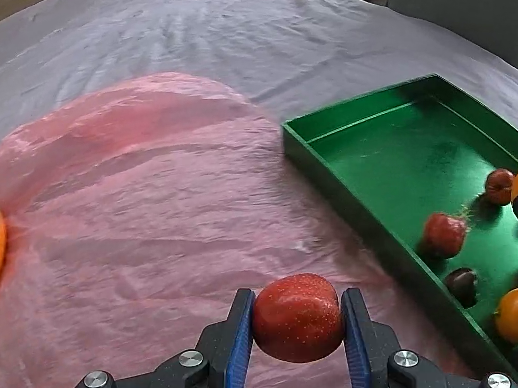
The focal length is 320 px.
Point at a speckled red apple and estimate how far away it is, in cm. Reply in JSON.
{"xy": [298, 317], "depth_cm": 9.9}
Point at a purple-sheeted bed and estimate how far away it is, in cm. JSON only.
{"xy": [241, 19], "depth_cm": 55.6}
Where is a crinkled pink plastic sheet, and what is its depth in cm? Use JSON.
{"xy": [136, 203], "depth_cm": 23.9}
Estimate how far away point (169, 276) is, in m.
0.197
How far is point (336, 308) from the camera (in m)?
0.106
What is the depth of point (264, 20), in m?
0.541
